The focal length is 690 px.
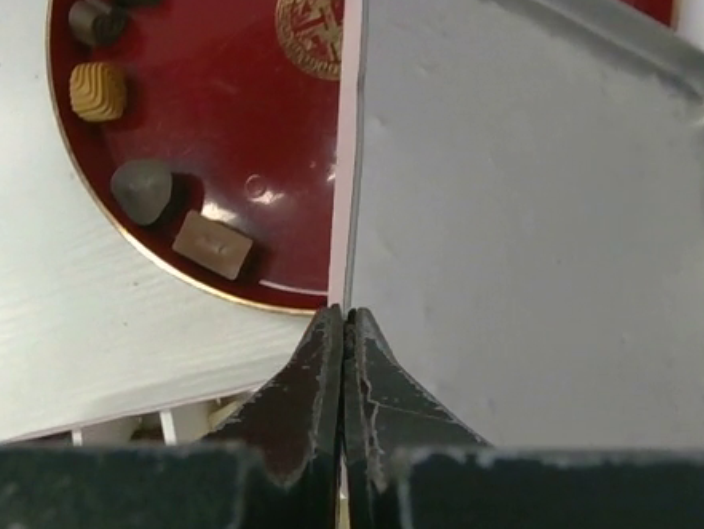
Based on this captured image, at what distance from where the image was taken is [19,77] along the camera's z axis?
380 mm

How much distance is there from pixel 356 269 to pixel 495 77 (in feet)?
0.276

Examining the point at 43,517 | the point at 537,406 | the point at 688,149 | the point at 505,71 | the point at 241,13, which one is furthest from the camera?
the point at 241,13

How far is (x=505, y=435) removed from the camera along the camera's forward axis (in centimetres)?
17.5

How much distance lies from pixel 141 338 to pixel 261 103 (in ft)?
0.433

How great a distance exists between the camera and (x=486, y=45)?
206 mm

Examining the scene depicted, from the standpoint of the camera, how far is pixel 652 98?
0.251m

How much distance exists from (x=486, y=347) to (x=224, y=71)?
0.231m

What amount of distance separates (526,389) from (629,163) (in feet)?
0.320

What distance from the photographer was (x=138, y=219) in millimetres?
332

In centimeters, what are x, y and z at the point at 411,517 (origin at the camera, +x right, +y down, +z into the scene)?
(0.3, 1.2, 3.3)

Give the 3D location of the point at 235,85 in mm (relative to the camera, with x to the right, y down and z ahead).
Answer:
(-59, -91, 346)

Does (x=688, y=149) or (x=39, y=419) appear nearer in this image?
(x=688, y=149)

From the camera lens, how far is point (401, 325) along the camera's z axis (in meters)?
0.163

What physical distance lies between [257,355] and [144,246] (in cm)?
7.4

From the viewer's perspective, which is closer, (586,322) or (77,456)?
(77,456)

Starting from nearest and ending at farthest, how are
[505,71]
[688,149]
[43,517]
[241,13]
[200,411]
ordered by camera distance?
1. [43,517]
2. [505,71]
3. [688,149]
4. [200,411]
5. [241,13]

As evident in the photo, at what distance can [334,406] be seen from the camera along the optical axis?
9.2 centimetres

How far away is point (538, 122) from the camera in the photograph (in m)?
0.211

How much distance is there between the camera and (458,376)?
170 millimetres

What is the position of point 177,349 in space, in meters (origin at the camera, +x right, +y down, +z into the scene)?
(-0.086, 0.042, 0.342)

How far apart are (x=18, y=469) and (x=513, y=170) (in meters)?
0.181
